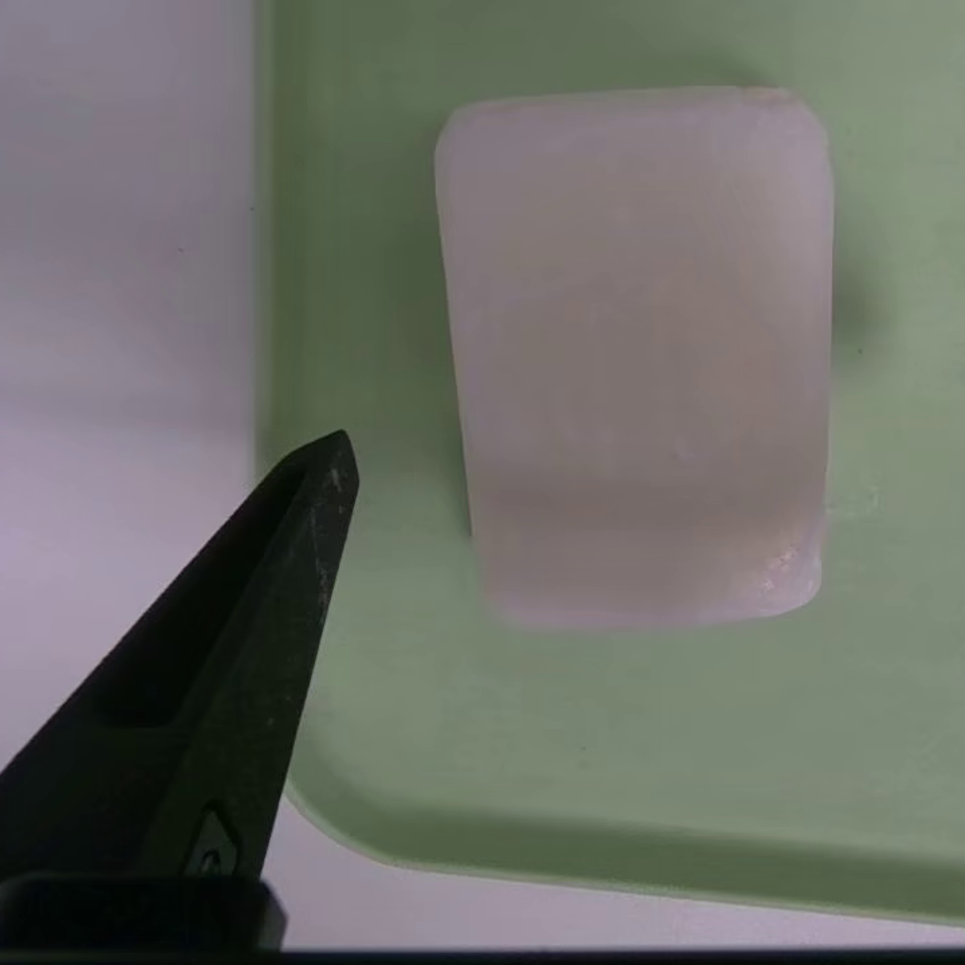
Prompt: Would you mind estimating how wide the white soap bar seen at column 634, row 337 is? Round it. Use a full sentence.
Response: The white soap bar seen at column 634, row 337 is roughly 0.06 m across.

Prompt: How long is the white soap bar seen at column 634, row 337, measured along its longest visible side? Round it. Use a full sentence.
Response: Measured along its longest side, the white soap bar seen at column 634, row 337 is about 0.08 m.

